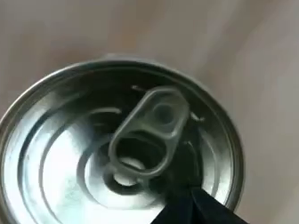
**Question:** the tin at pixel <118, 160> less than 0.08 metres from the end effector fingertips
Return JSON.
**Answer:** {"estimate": true}

